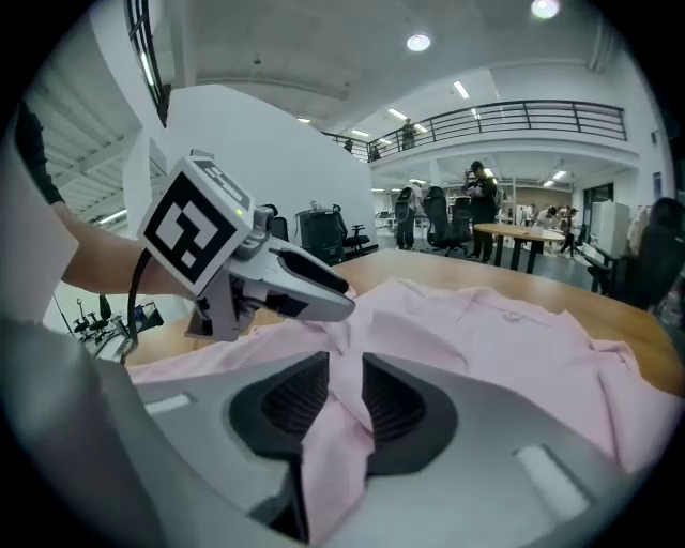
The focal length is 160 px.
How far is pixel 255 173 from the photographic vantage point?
205.7 centimetres

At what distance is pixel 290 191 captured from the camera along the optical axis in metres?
2.447

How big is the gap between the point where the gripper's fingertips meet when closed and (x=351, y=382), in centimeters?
8.7

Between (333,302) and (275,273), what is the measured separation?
5.7 centimetres

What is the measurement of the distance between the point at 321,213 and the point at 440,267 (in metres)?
1.983

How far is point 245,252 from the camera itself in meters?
0.109

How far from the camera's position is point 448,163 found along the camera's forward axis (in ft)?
12.192

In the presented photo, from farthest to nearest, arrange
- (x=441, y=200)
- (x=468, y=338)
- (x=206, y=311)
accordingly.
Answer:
(x=441, y=200) > (x=468, y=338) > (x=206, y=311)

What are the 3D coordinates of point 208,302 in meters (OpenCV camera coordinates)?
(-0.107, 0.022, 0.104)

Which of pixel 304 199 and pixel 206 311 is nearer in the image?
pixel 206 311

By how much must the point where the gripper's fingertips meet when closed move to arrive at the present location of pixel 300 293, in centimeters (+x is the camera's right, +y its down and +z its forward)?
(-2.9, -3.7, 2.3)

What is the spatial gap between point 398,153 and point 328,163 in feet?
9.709

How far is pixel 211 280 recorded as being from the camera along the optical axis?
0.307ft

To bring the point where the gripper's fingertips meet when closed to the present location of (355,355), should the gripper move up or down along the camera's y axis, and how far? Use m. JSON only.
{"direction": "down", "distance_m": 0.054}

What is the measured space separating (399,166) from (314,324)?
5787 millimetres

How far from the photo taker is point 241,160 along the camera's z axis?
187.8 centimetres

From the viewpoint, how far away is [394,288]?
339 mm

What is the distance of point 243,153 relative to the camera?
1872 millimetres

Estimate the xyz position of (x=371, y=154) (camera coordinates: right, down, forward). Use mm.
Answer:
(1050, -4445, 5149)

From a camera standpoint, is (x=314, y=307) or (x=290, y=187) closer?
(x=314, y=307)

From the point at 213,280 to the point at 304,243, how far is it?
92.44 inches

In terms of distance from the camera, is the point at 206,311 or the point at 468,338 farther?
the point at 468,338

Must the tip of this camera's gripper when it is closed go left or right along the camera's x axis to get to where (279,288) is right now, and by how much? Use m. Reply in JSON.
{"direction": "left", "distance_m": 0.043}

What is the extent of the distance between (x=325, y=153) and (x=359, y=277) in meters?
3.346

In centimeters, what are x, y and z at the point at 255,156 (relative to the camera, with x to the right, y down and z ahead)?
(-137.2, -182.3, 199.1)

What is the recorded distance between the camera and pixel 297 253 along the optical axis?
18.0 cm

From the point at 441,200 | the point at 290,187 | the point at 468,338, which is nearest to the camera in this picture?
the point at 468,338
